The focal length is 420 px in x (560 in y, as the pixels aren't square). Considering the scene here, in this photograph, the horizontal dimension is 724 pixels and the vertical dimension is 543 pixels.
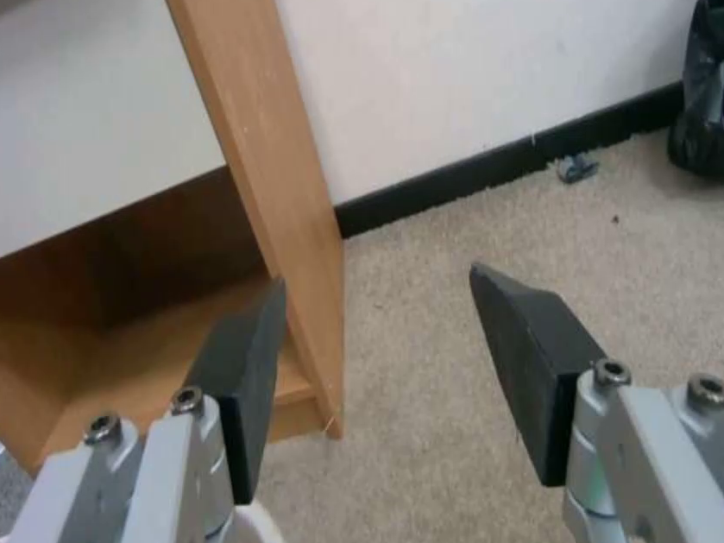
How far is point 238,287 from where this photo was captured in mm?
635

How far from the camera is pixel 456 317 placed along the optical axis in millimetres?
569

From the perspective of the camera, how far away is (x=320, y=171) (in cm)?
67.4

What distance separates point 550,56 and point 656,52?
0.540 feet

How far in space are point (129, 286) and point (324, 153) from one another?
390 mm

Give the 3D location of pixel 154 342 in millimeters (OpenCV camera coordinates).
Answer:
(-305, 78, 608)

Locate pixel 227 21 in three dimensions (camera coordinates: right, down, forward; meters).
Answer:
(-0.121, -0.167, 0.367)

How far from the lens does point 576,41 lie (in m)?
0.640

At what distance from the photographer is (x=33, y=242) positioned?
372mm

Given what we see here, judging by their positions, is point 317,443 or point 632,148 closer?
point 317,443

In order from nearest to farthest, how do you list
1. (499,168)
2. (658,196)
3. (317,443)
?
1. (317,443)
2. (658,196)
3. (499,168)

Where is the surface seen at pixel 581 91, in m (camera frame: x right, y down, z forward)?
(0.348, -0.215, 0.674)

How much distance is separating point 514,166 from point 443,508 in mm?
465

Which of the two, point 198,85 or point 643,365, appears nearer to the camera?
point 198,85

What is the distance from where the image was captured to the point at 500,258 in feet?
2.034

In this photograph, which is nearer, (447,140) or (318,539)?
(318,539)

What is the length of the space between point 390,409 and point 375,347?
86 millimetres

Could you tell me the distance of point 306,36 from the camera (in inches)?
24.13

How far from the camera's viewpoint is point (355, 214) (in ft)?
2.422

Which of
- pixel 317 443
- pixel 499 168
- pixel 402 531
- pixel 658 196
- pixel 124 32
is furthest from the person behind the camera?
pixel 499 168

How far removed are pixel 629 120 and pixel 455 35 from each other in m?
0.315

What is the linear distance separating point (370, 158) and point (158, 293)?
0.395 meters

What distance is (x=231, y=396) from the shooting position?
7.9 centimetres
